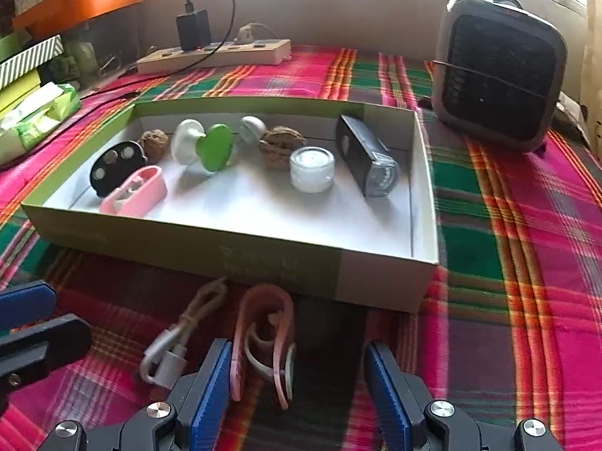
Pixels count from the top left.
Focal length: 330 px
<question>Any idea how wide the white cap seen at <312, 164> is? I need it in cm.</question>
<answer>I'd say 2.6 cm.</answer>
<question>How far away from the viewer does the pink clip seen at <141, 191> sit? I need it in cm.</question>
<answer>Around 17.7 cm.</answer>
